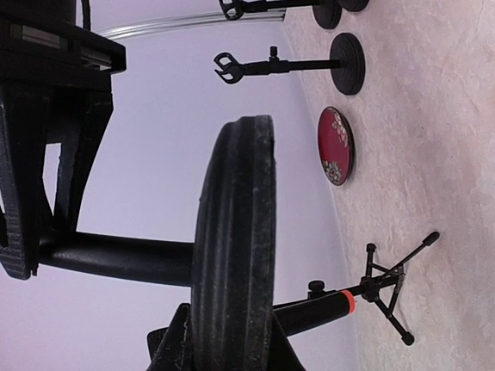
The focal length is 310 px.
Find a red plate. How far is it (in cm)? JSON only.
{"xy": [335, 138], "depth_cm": 58.9}
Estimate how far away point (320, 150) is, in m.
0.66
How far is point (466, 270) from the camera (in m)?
0.25
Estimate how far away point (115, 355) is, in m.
0.58
